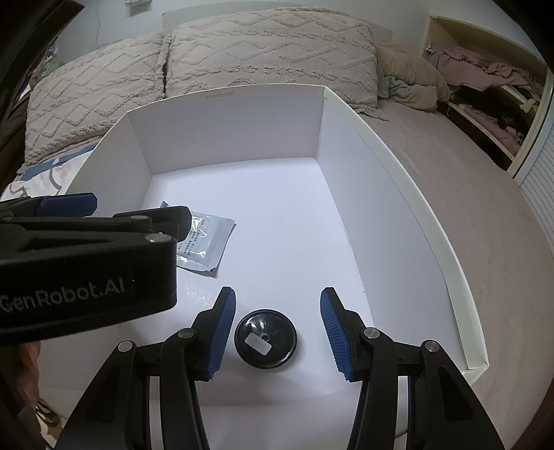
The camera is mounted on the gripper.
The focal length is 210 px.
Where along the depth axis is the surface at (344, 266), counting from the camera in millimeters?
206 millimeters
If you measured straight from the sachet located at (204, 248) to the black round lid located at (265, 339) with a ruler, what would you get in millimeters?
108 millimeters
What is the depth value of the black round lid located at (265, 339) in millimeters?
146 millimeters
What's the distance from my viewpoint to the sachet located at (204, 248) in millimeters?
204 millimeters
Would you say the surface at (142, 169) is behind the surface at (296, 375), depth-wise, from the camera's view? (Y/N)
Y
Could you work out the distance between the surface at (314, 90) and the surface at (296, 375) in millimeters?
303 millimeters
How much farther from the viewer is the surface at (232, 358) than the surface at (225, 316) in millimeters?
57 millimeters
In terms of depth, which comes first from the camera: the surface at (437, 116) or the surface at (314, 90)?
The surface at (314, 90)
